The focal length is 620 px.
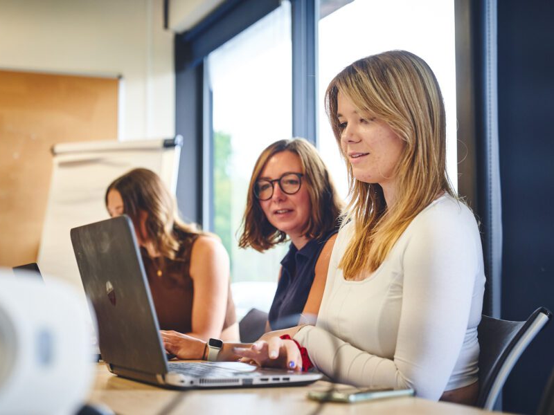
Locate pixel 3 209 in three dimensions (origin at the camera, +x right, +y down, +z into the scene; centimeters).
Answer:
(-178, 2, 402)

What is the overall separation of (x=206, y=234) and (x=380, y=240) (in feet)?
4.33

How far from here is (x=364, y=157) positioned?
1.48m

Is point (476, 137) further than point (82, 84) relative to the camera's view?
No

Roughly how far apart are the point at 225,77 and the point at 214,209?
91 cm

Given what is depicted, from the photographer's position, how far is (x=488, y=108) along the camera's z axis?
1.90 m

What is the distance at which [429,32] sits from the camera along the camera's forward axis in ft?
7.43

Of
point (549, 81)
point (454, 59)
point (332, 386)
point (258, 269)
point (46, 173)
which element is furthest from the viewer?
point (46, 173)

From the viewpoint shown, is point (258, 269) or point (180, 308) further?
point (258, 269)

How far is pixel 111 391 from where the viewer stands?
3.52ft

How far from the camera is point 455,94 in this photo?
6.69ft

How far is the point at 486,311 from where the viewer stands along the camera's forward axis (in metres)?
1.86

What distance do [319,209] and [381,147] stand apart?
65 centimetres

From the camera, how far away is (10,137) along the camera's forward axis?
4.07 meters

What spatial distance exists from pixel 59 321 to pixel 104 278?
676 millimetres

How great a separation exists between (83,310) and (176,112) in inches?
161

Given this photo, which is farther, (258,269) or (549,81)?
(258,269)

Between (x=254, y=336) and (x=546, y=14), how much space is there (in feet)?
4.28

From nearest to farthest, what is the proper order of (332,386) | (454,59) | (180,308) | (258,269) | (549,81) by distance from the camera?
(332,386) < (549,81) < (454,59) < (180,308) < (258,269)

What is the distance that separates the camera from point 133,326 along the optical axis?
106 centimetres

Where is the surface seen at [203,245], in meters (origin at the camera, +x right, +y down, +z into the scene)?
(-0.30, 0.15, 2.48)

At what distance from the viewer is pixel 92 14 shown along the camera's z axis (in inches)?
171

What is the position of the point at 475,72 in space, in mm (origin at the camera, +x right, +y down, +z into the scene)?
(622, -425, 1928)
